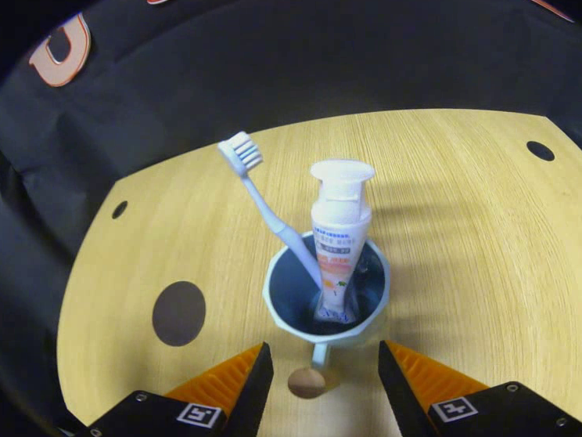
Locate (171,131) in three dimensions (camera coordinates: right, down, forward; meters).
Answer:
(-0.241, -0.201, 0.435)

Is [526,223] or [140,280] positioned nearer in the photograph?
[526,223]

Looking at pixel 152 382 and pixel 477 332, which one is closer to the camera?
pixel 477 332

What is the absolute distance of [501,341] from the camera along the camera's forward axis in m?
0.140

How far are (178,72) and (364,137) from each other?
1.076 feet

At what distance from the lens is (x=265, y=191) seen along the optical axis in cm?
34.3

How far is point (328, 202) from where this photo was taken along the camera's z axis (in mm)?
111

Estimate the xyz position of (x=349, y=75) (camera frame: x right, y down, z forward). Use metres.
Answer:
(0.080, -0.250, 0.317)

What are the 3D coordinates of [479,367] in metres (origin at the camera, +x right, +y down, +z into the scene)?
(0.164, 0.147, 0.135)

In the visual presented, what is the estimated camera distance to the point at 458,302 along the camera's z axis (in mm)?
181

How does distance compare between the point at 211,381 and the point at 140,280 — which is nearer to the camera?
the point at 211,381

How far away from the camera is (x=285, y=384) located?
7.41 inches

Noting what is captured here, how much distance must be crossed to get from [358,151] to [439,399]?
0.335 meters

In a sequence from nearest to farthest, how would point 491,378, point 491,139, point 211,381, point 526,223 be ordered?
point 211,381
point 491,378
point 526,223
point 491,139

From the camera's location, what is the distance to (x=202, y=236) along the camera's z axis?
335mm

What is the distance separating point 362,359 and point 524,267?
0.655 feet

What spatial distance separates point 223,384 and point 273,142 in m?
0.393

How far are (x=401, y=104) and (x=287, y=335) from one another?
1.364ft

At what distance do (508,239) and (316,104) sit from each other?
356mm

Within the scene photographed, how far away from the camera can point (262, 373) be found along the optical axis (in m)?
0.113

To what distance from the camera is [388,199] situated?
0.274 metres

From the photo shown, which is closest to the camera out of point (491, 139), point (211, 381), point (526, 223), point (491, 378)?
point (211, 381)

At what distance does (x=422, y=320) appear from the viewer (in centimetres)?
18.5
